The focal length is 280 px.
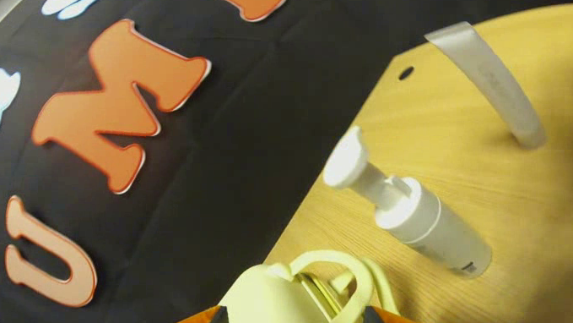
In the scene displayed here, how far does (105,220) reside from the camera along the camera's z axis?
52.5 cm

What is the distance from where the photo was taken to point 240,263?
2.161ft

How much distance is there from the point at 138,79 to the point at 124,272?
53.4 cm

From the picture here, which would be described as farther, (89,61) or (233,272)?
(233,272)

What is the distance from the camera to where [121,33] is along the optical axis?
455 millimetres

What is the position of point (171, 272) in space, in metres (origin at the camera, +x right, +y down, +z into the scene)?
(-0.303, 0.315, 0.599)

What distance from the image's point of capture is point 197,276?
62.3cm

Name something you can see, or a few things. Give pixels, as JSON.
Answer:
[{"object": "looped handle", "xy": [345, 290]}, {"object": "white squeeze tube", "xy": [497, 91]}, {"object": "white pump bottle", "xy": [421, 218]}]

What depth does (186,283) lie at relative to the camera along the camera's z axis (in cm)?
61.4

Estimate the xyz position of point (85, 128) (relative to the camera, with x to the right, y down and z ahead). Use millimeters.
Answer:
(-439, -102, 473)

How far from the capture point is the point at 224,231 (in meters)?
0.630

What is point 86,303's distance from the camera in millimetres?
496

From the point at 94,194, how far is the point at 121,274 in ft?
0.819

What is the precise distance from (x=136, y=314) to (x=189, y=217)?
387mm

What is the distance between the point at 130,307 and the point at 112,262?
16.6cm

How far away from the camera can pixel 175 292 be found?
1.983ft
